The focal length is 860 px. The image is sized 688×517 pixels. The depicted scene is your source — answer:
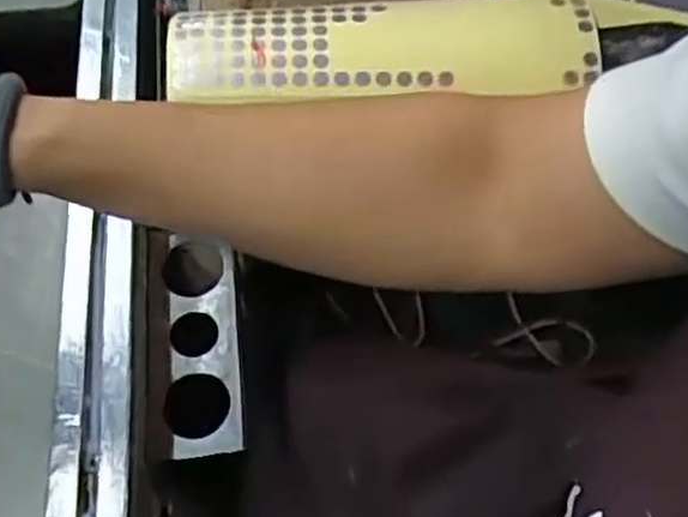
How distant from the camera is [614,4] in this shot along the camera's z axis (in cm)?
58.1

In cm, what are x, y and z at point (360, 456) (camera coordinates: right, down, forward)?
(1.0, 12.7, 56.3)

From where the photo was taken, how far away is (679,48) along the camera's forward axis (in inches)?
12.03

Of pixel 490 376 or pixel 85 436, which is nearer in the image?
pixel 85 436

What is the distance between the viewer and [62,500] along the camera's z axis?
0.422m

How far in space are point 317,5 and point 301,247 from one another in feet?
0.847

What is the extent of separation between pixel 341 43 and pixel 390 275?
22.0cm

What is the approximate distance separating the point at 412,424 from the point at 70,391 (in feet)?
0.717

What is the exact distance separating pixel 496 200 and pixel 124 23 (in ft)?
1.144

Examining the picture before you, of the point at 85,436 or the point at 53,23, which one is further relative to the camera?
the point at 53,23

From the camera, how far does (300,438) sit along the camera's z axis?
57.1 centimetres

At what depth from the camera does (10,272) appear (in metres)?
0.479

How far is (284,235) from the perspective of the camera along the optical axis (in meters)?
0.362

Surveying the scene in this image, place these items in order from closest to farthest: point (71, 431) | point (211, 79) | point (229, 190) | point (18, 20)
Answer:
point (229, 190) → point (71, 431) → point (211, 79) → point (18, 20)

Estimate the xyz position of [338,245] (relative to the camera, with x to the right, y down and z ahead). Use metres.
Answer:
(-0.002, -0.006, 0.364)

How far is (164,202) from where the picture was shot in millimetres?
348

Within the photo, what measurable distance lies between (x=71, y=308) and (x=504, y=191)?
36.0 cm

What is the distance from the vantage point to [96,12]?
59.0cm

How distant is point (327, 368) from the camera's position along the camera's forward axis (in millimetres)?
578

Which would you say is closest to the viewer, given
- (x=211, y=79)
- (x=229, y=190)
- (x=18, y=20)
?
(x=229, y=190)

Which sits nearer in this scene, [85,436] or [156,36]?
[85,436]

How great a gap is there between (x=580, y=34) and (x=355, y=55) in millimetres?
146

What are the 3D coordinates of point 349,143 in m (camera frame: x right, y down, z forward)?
(0.002, -0.047, 0.347)
